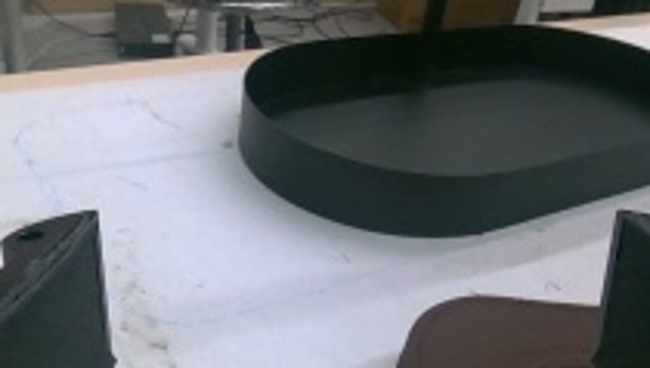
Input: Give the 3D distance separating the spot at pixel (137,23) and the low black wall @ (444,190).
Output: ~219.1 centimeters.
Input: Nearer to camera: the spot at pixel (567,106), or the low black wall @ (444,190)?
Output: The low black wall @ (444,190).
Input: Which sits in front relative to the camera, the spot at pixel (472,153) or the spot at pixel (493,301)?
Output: The spot at pixel (493,301).
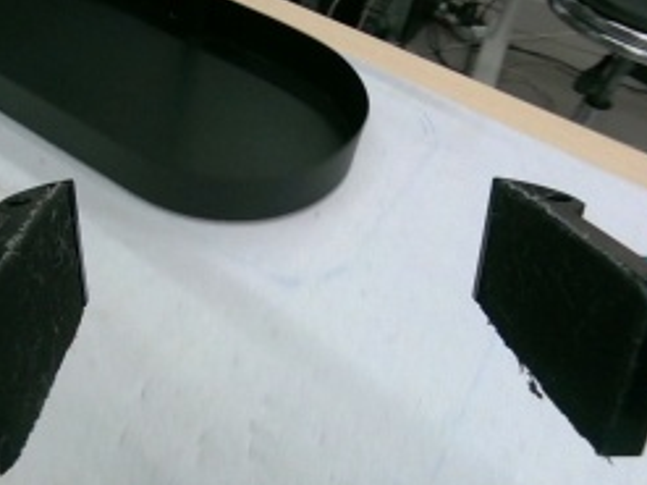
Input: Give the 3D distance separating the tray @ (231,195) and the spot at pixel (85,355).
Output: ~9.7 centimeters.
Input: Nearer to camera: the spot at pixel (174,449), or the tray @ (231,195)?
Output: The spot at pixel (174,449).
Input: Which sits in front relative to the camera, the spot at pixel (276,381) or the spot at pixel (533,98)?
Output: The spot at pixel (276,381).
